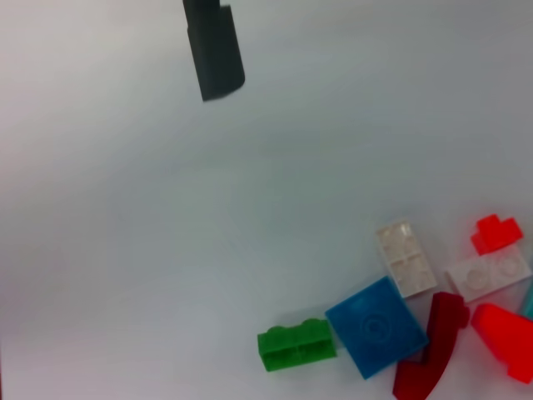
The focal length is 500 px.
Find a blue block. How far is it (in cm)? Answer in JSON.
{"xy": [376, 327], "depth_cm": 21.5}
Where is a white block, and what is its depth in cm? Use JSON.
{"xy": [413, 277], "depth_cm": 22.3}
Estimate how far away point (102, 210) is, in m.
0.253
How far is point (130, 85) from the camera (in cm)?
26.8
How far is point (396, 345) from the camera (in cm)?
21.3
